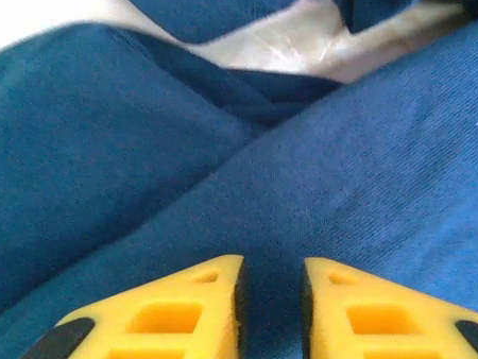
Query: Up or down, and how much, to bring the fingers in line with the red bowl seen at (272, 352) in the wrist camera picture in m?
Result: There isn't a red bowl in this view.
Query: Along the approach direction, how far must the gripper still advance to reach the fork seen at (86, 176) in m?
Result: I'd need a view that shows the fork, and this one doesn't.
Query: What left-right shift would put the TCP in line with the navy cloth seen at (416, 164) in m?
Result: 0.036 m to the right or so.
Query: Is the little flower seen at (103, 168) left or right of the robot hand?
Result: I don't see the little flower anywhere in the frame.
